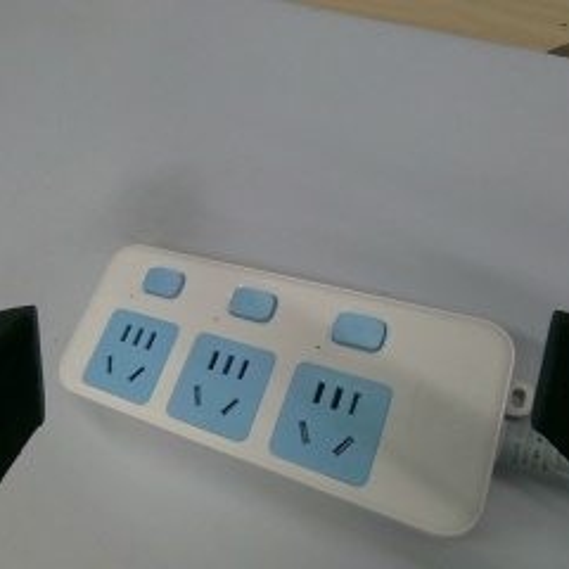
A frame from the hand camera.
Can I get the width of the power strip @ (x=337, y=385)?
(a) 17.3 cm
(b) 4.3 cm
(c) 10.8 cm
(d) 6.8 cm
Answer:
(d)
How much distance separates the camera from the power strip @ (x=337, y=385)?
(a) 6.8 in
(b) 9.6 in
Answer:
(a)
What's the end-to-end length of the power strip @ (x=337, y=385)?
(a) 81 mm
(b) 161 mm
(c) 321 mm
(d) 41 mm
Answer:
(b)
